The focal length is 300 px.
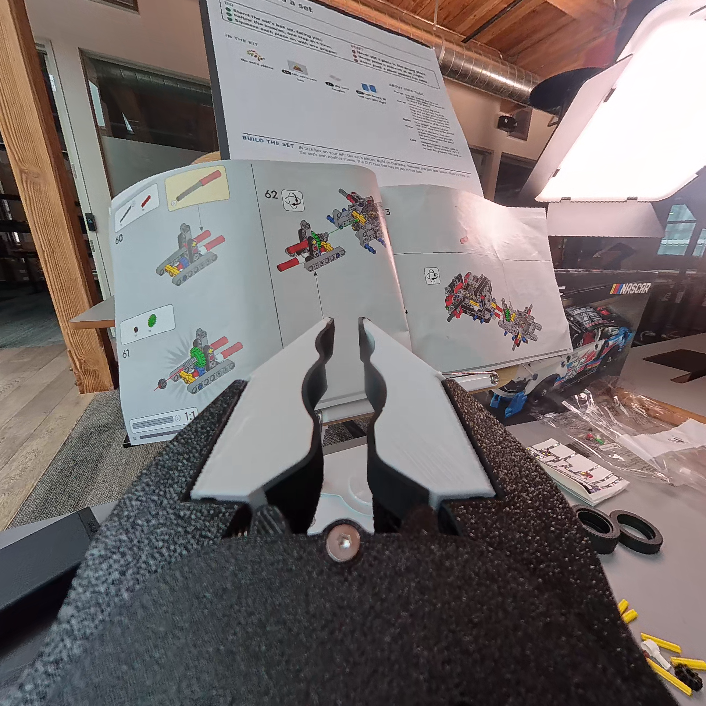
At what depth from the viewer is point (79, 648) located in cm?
4.3

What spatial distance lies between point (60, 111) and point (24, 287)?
328.1cm

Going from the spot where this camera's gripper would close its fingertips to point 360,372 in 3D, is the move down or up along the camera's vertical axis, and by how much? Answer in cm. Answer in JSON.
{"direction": "down", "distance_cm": 3.0}

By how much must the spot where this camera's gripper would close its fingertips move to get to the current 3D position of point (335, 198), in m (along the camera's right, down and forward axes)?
(-0.014, -0.112, 0.088)

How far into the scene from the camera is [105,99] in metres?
2.584

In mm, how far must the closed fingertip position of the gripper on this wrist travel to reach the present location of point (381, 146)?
258

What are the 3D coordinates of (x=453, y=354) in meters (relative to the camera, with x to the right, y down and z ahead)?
(0.097, 0.002, 0.285)

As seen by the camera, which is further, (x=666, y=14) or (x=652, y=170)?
(x=652, y=170)

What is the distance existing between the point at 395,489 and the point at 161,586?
4.7 centimetres

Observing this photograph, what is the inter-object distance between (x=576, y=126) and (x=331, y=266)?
0.385 meters

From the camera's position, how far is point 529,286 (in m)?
0.356

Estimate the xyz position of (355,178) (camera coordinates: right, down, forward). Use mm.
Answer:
(2, -146, 248)

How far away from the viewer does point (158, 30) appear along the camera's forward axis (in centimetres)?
248.3

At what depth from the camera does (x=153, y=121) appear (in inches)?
109.85

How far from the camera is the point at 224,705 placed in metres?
0.036

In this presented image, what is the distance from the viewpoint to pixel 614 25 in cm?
295.7

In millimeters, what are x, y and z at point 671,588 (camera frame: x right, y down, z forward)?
(292, 216, 271)

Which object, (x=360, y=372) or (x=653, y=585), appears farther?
(x=653, y=585)

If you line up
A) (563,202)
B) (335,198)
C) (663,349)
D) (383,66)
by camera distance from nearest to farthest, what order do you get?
(335,198) < (383,66) < (563,202) < (663,349)

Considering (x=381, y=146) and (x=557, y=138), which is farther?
(x=557, y=138)

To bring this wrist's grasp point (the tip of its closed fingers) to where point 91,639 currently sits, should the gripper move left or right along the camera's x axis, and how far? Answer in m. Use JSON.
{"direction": "left", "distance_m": 0.038}

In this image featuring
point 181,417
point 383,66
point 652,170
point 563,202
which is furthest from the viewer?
point 563,202

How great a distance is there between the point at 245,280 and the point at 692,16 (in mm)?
474

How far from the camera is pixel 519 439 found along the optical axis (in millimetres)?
481

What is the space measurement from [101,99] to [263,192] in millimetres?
3777

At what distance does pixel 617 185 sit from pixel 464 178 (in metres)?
0.327

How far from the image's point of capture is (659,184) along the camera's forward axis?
1.531 feet
